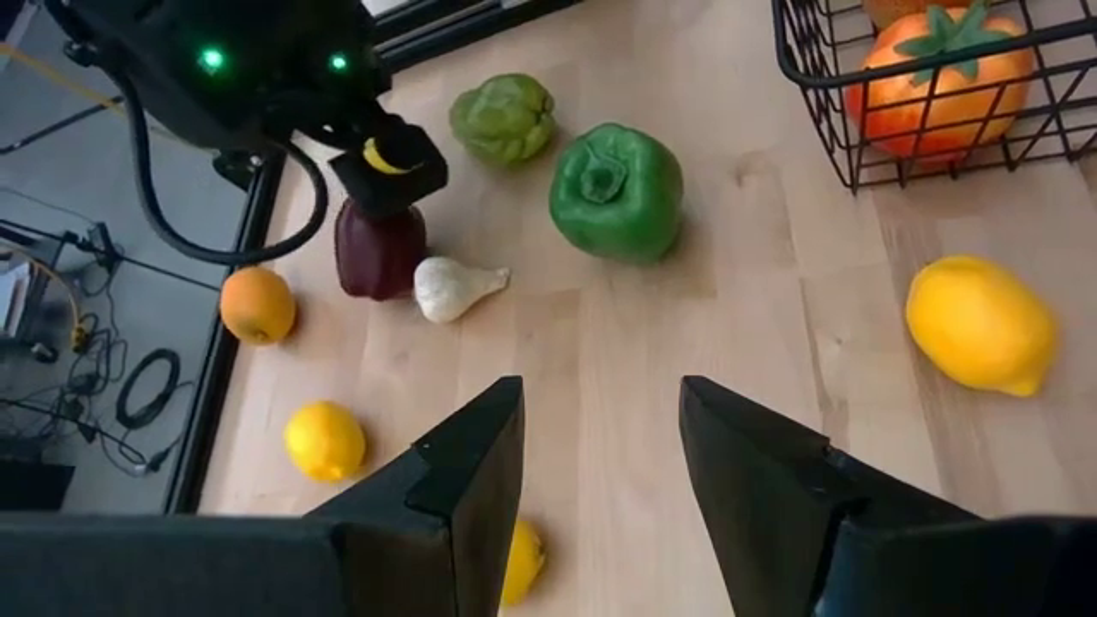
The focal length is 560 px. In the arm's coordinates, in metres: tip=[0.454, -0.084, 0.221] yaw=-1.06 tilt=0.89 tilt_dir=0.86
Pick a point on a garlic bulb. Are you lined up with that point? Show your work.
Garlic bulb: pixel (451, 283)
Going straight down, the gripper lands at: (739, 524)
Error right in the picture ≈ -0.167 m
Error up in the picture ≈ 0.165 m
Picture right, in the arm's axes = (cos(yaw), sin(yaw)) = (cos(-1.06), sin(-1.06)) = (0.489, -0.872)
Picture up, in the arm's axes = (-sin(yaw), cos(yaw)) = (0.872, 0.489)
Move = error right × picture right + error up × picture up = -0.167 × (0.489, -0.872) + 0.165 × (0.872, 0.489) = (0.062, 0.226) m
Goal = tip + move = (0.454, -0.084) + (0.062, 0.226) = (0.516, 0.142) m
Length of the move = √(0.062² + 0.226²) = 0.234 m
Lined up (within 0.02 m)? 0.234 ≥ 0.02, so no
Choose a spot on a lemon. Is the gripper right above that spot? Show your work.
Lemon: pixel (981, 323)
Going straight down, the gripper lands at: (739, 524)
Error right in the picture ≈ 0.120 m
Error up in the picture ≈ 0.073 m
Picture right, in the arm's axes = (cos(yaw), sin(yaw)) = (cos(-1.06), sin(-1.06)) = (0.489, -0.872)
Picture up, in the arm's axes = (-sin(yaw), cos(yaw)) = (0.872, 0.489)
Move = error right × picture right + error up × picture up = 0.120 × (0.489, -0.872) + 0.073 × (0.872, 0.489) = (0.122, -0.069) m
Goal = tip + move = (0.454, -0.084) + (0.122, -0.069) = (0.576, -0.153) m
Length of the move = √(0.122² + (-0.069)²) = 0.140 m
Lined up (within 0.02 m)? 0.140 ≥ 0.02, so no
